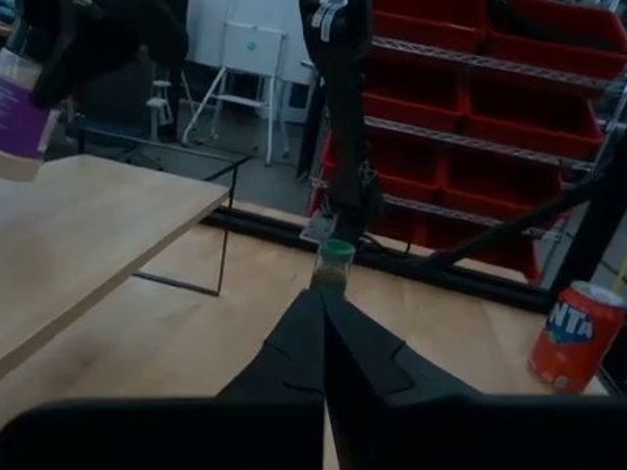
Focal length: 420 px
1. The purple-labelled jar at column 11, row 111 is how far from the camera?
approx. 0.29 metres
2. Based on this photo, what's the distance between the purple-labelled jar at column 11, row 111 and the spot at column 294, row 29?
approx. 4.93 metres
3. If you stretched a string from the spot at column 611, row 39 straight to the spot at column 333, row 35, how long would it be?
approx. 1.78 metres
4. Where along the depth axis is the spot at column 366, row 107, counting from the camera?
approx. 2.02 metres
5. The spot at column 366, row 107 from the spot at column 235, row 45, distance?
approx. 3.34 metres
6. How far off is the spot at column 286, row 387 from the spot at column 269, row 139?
approx. 4.97 metres
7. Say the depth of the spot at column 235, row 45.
approx. 4.75 metres
